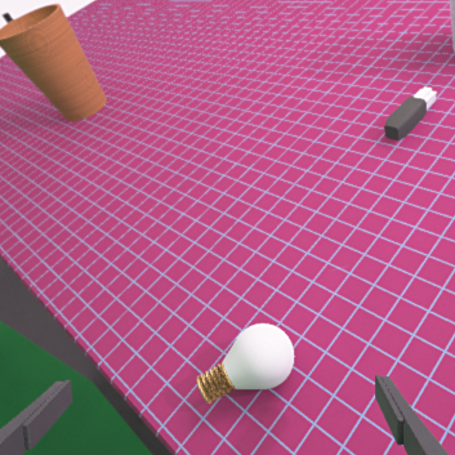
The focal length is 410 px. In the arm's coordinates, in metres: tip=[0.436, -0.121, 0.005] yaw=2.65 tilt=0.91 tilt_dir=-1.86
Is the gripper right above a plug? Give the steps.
Plug: pixel (409, 114)
Spot straight below the gripper: (263, 431)
Gap right in the image ≈ 0.108 m
Gap up in the image ≈ 0.185 m
Image right, in the arm's axes = (cos(yaw), sin(yaw)) = (cos(2.65), sin(2.65)) = (-0.882, 0.472)
Image up, in the arm's axes = (-sin(yaw), cos(yaw)) = (-0.472, -0.882)
Move = gap right · image right + gap up · image up = 0.108 · (-0.882, 0.472) + 0.185 · (-0.472, -0.882) = (-0.183, -0.112) m
Target = tip + move = (0.436, -0.121) + (-0.183, -0.112) = (0.253, -0.233) m
Length of the move = √((-0.183)² + (-0.112)²) = 0.215 m
Lined up (within 0.02 m)? 0.215 ≥ 0.02, so no
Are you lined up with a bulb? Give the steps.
Bulb: pixel (250, 362)
Spot straight below the gripper: (263, 431)
Gap right in the image ≈ 0.002 m
Gap up in the image ≈ 0.019 m
Image right, in the arm's axes = (cos(yaw), sin(yaw)) = (cos(2.65), sin(2.65)) = (-0.882, 0.472)
Image up, in the arm's axes = (-sin(yaw), cos(yaw)) = (-0.472, -0.882)
Move = gap right · image right + gap up · image up = 0.002 · (-0.882, 0.472) + 0.019 · (-0.472, -0.882) = (-0.011, -0.016) m
Target = tip + move = (0.436, -0.121) + (-0.011, -0.016) = (0.425, -0.137) m
Length of the move = √((-0.011)² + (-0.016)²) = 0.019 m
Lined up (within 0.02 m)? 0.019 < 0.02, so yes
